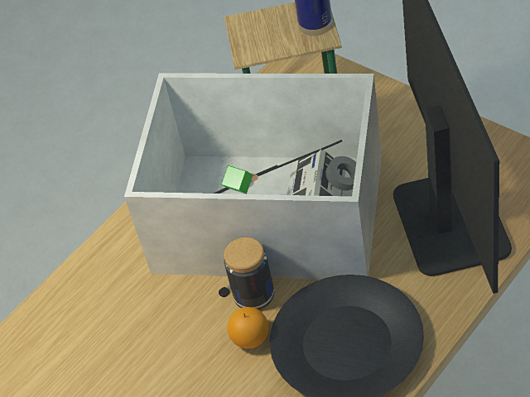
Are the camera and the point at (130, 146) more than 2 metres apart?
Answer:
yes
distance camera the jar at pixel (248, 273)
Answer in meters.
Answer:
The picture puts the jar at pixel (248, 273) at a depth of 2.07 metres.
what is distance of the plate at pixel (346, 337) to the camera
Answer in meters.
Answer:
The plate at pixel (346, 337) sits 2.09 metres from the camera.
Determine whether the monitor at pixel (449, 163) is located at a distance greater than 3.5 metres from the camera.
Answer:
no
